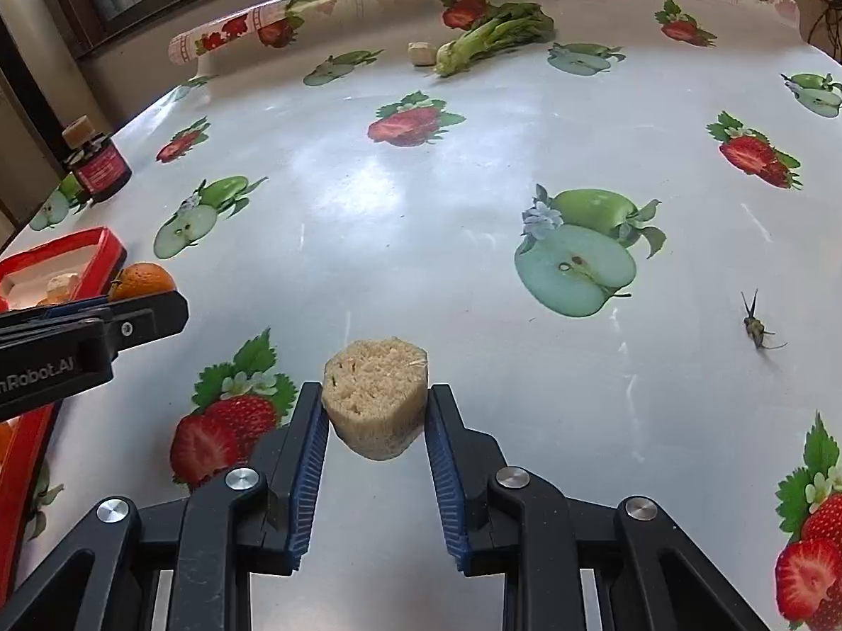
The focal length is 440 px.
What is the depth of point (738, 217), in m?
0.180
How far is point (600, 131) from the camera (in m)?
0.256
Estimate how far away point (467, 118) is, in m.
0.303
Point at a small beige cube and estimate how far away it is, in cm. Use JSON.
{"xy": [375, 385], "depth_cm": 11.1}
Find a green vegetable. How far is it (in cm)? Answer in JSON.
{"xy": [509, 24], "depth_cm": 36.3}
